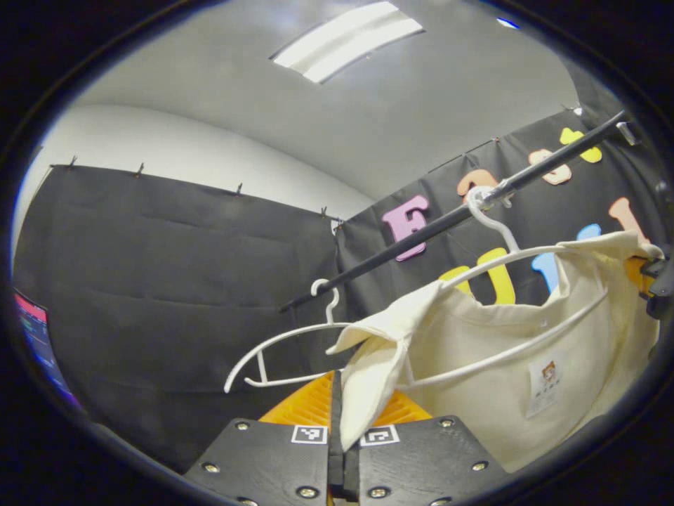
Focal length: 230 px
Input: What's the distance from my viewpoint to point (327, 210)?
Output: 181.5cm
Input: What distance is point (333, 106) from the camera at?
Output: 195.7cm
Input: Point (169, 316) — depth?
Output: 64.3cm
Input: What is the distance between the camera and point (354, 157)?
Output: 272.3cm
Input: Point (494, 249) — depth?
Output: 79.8cm
